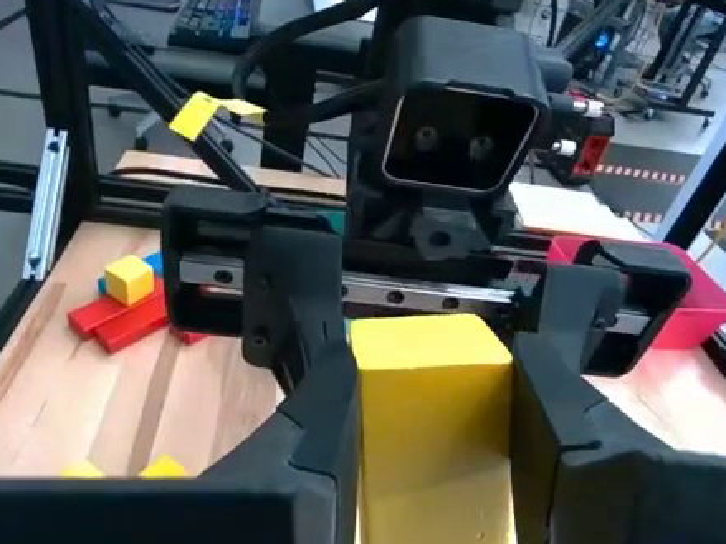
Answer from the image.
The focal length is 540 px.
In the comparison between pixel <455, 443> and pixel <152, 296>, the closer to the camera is pixel <455, 443>.
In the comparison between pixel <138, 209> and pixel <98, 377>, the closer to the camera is pixel <98, 377>.
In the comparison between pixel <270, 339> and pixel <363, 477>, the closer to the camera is pixel <363, 477>.
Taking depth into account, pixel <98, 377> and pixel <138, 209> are 23.7 centimeters apart.
